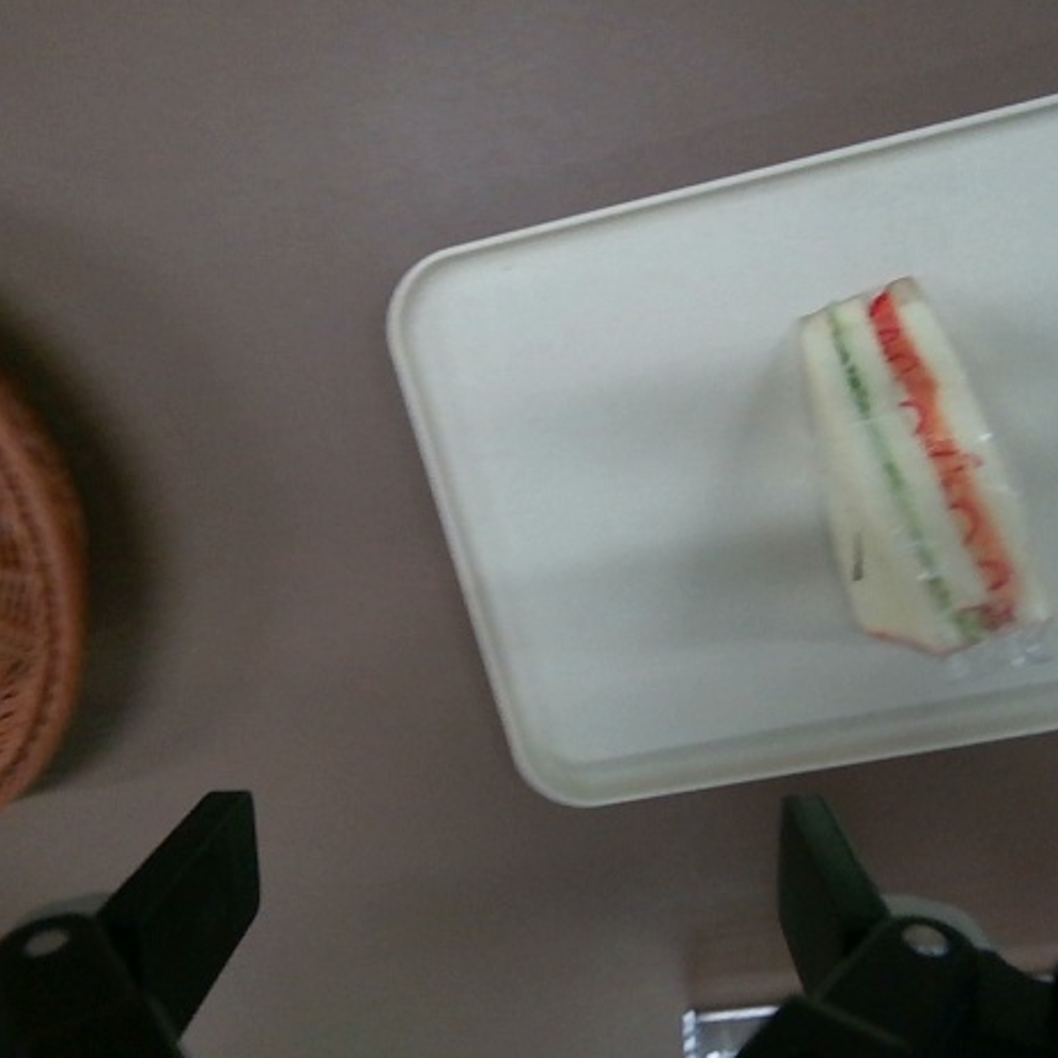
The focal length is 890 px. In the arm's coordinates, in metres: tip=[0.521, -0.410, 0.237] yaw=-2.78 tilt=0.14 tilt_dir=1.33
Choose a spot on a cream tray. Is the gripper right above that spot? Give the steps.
Cream tray: pixel (609, 533)
Going straight down, the gripper lands at: (602, 488)
Offset right in the image: about 0.002 m
Offset up in the image: about -0.020 m
Image right, in the arm's axes = (cos(yaw), sin(yaw)) = (cos(-2.78), sin(-2.78)) = (-0.935, -0.354)
Image up, in the arm's axes = (-sin(yaw), cos(yaw)) = (0.354, -0.935)
Move = offset right * image right + offset up * image up = 0.002 * (-0.935, -0.354) + (-0.020) * (0.354, -0.935) = (-0.009, 0.018) m
New position = tip + move = (0.521, -0.410) + (-0.009, 0.018) = (0.512, -0.392) m
Distance to move = sqrt((-0.009)^2 + 0.018^2) = 0.02012 m
Lined up (within 0.02 m)? 0.02012 >= 0.02, so no
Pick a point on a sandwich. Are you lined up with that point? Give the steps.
Sandwich: pixel (919, 473)
Going straight down, the gripper lands at: (602, 488)
Offset right in the image: about 0.115 m
Offset up in the image: about 0.023 m
Image right, in the arm's axes = (cos(yaw), sin(yaw)) = (cos(-2.78), sin(-2.78)) = (-0.935, -0.354)
Image up, in the arm's axes = (-sin(yaw), cos(yaw)) = (0.354, -0.935)
Move = offset right * image right + offset up * image up = 0.115 * (-0.935, -0.354) + 0.023 * (0.354, -0.935) = (-0.099, -0.062) m
New position = tip + move = (0.521, -0.410) + (-0.099, -0.062) = (0.422, -0.472) m
Distance to move = sqrt((-0.099)^2 + (-0.062)^2) = 0.117 m
Lined up (within 0.02 m)? 0.117 >= 0.02, so no
